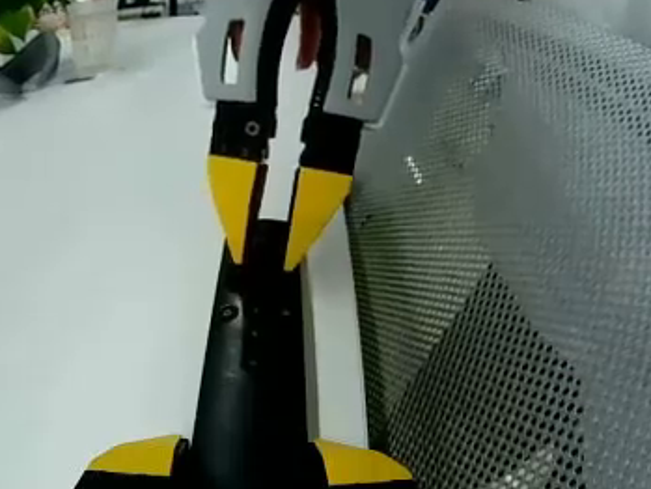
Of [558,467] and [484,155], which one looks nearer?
[558,467]

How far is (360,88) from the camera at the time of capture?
15.2 cm

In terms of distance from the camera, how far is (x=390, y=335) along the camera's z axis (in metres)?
0.186

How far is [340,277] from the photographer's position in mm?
197

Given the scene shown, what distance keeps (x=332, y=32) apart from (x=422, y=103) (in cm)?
11.1

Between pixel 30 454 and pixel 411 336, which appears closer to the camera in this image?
pixel 30 454

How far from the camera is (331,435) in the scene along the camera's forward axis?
131mm

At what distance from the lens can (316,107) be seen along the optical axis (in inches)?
6.03

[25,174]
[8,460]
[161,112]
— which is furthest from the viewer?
[161,112]

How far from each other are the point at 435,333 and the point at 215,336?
0.314 ft

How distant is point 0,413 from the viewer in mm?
109

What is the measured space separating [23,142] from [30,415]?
1.037ft

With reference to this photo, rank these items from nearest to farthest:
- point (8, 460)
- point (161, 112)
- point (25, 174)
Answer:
point (8, 460)
point (25, 174)
point (161, 112)

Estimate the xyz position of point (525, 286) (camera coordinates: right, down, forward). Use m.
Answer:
(0.080, 0.016, 0.141)

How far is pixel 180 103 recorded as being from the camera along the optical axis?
1.299 feet

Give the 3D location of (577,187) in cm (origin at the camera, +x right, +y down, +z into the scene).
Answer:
(10.1, -2.1, 13.2)

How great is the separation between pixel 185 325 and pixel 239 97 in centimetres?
10.1

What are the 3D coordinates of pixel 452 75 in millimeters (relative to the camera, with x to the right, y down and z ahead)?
(81, -101, 218)

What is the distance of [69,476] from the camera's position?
0.329 feet

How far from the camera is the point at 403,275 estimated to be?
201 millimetres

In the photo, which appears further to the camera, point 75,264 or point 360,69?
point 75,264

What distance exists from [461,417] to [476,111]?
0.491ft

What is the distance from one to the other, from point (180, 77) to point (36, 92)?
231mm
